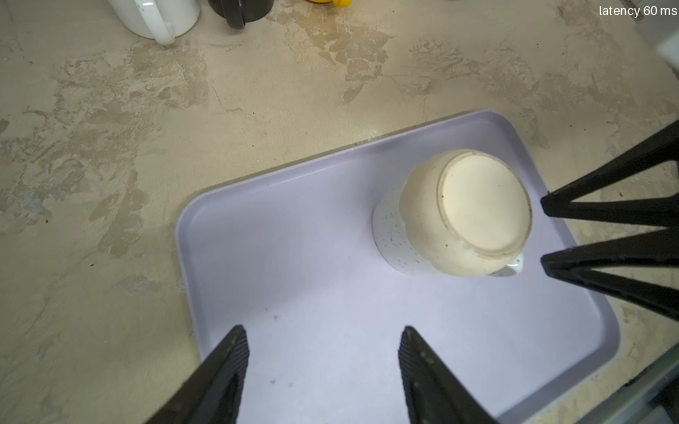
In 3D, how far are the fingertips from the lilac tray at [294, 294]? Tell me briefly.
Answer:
Approximately 0.125 m.
